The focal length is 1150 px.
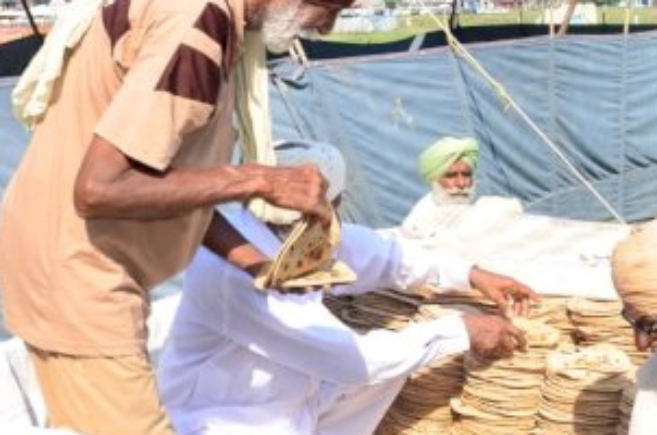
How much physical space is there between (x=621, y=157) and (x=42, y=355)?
908cm

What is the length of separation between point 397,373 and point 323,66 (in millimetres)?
4381

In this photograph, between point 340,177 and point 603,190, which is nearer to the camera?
point 340,177

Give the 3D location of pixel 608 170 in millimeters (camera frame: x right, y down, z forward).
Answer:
(2653, -452, 10719)

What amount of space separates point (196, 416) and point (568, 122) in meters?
7.50

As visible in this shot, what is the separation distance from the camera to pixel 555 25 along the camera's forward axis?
36.3 feet

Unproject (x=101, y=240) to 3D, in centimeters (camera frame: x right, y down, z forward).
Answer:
(-45, 5, 238)

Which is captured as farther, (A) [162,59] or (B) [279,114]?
(B) [279,114]

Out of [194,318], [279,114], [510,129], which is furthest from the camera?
[510,129]

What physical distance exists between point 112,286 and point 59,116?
1.16 ft

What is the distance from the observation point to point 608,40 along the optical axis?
10.6 metres

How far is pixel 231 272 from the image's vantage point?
2998mm

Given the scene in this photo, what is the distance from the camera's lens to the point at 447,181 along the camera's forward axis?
496cm

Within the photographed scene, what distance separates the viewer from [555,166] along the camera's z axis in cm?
994

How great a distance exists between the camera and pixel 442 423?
11.5 feet

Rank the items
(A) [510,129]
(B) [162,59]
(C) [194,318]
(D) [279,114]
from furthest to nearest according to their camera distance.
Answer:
1. (A) [510,129]
2. (D) [279,114]
3. (C) [194,318]
4. (B) [162,59]

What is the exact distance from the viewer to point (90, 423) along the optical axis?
248 cm

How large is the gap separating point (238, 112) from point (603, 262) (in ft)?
5.24

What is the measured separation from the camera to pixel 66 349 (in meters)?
2.44

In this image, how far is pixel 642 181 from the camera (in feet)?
37.2

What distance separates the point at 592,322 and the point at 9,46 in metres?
9.44

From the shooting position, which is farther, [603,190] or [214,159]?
[603,190]

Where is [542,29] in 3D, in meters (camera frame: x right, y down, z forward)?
(2.98, -2.63, 15.84)
